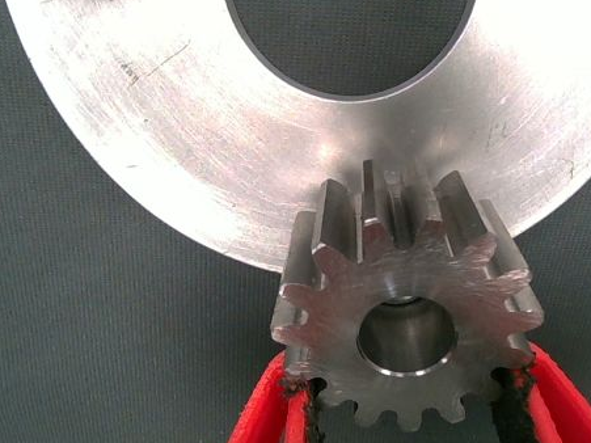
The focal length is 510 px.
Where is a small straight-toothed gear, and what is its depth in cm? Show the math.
Pixel: (435, 334)
Opposite edges: (285, 271), (535, 326)
Span in the image = √((535 - 285)² + (326 - 271)²) = 256 px
Real span ≈ 3.8 cm
Depth = focal length · real span / span in the image = 510 · 3.8 / 256 = 7.6 cm
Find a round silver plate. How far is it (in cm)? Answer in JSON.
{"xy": [554, 62], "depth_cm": 10.3}
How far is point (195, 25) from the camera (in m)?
0.100
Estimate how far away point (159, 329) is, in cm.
13.5
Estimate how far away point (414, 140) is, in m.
0.110
